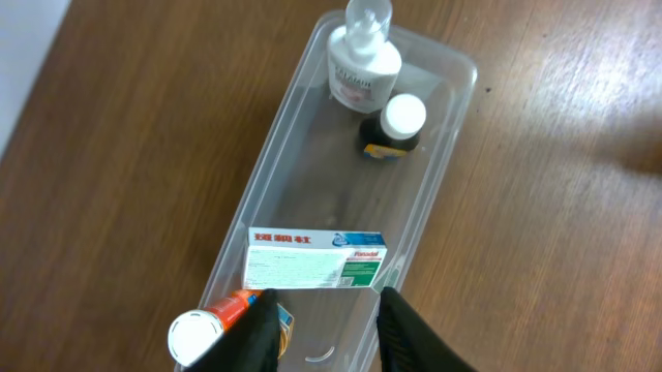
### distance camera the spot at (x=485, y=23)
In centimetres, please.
36.0 centimetres

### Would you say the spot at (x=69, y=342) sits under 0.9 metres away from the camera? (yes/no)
yes

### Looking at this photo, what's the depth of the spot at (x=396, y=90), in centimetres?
32.8 centimetres

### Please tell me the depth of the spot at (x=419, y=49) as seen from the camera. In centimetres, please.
27.4 centimetres

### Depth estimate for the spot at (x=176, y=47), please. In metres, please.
0.371 metres

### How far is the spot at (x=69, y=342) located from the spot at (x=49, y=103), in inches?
10.4 inches

